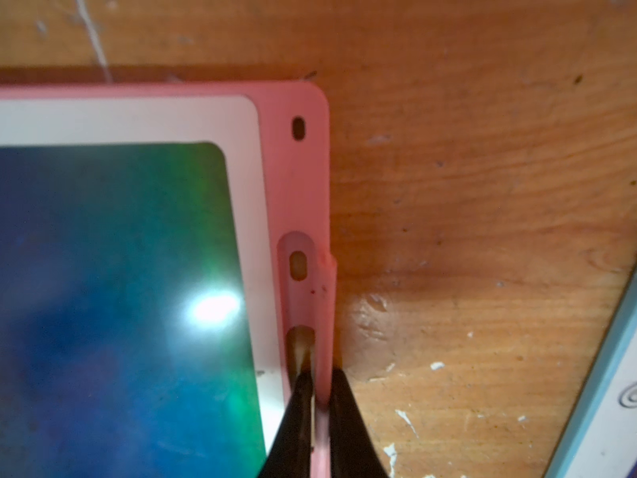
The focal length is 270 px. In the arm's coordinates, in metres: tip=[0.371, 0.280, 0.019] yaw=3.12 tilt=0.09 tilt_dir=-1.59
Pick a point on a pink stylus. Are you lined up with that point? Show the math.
Pink stylus: pixel (325, 327)
Going straight down, the gripper lands at: (324, 387)
Offset right in the picture ≈ 0.000 m
Offset up in the picture ≈ 0.027 m
Picture right, in the arm's axes = (cos(yaw), sin(yaw)) = (cos(3.12), sin(3.12)) = (-1.000, 0.022)
Picture up, in the arm's axes = (-sin(yaw), cos(yaw)) = (-0.022, -1.000)
Move = offset right × picture right + offset up × picture up = 0.000 × (-1.000, 0.022) + 0.027 × (-0.022, -1.000) = (-0.001, -0.027) m
Target = tip + move = (0.371, 0.280) + (-0.001, -0.027) = (0.370, 0.253) m
Length of the move = √((-0.001)² + (-0.027)²) = 0.027 m
Lined up (within 0.02 m)? 0.027 ≥ 0.02, so no
